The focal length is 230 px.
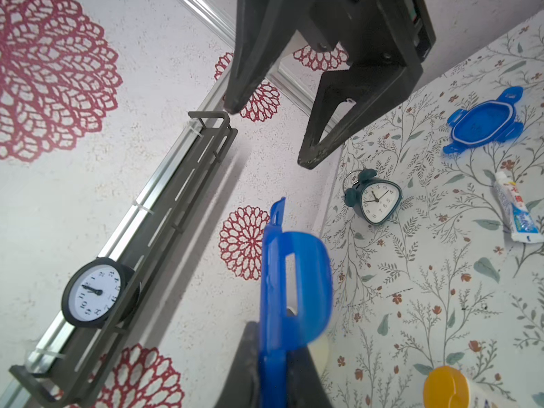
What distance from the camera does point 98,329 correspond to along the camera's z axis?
0.322 metres

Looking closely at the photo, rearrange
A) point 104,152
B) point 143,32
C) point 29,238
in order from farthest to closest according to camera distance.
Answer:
point 143,32, point 104,152, point 29,238

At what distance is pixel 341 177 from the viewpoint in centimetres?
70.4

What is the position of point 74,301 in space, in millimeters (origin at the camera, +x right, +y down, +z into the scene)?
(-264, 122, 320)

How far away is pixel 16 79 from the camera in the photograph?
414 mm

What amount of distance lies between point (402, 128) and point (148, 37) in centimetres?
65.0

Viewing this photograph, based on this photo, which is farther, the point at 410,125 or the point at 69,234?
the point at 410,125

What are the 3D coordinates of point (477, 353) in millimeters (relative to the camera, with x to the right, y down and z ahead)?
(243, 165, 267)

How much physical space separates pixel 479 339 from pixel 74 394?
1.581 feet

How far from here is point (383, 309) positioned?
0.392 metres

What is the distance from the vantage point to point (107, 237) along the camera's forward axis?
0.423 meters

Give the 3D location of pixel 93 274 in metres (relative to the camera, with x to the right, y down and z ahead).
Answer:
(-0.253, 0.094, 0.337)

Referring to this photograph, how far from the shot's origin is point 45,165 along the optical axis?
40.6 centimetres

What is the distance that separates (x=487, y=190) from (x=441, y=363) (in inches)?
9.59

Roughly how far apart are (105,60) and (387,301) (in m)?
0.710

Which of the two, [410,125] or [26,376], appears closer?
[26,376]

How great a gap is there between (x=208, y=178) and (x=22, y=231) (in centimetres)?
29.3

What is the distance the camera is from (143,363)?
40.3cm

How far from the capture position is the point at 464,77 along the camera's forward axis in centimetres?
48.5

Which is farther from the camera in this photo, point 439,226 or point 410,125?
point 410,125

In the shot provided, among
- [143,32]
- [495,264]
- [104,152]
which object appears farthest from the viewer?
[143,32]

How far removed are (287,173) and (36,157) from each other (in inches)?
20.49

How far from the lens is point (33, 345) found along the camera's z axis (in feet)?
1.136
